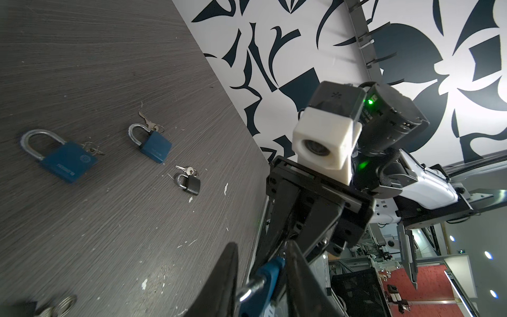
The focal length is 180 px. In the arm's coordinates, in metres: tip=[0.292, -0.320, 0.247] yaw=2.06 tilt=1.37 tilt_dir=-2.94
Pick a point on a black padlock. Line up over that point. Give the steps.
Black padlock: pixel (192, 186)
Where the gripper would land: (80, 295)
Error right in the picture: about 0.086 m
Error up in the picture: about 0.167 m
Picture right, in the arm's axes = (cos(yaw), sin(yaw)) = (cos(2.06), sin(2.06)) = (-0.470, 0.883)
Picture up, in the arm's axes = (-sin(yaw), cos(yaw)) = (-0.883, -0.470)
Move = error right * picture right + error up * picture up = 0.086 * (-0.470, 0.883) + 0.167 * (-0.883, -0.470) = (-0.188, -0.003) m
Target = tip + move = (0.292, -0.320) + (-0.188, -0.003) = (0.104, -0.323) m
Distance to move = sqrt((-0.188)^2 + (-0.003)^2) = 0.188 m
Lined up to begin with (within 0.02 m)? 0.188 >= 0.02, so no
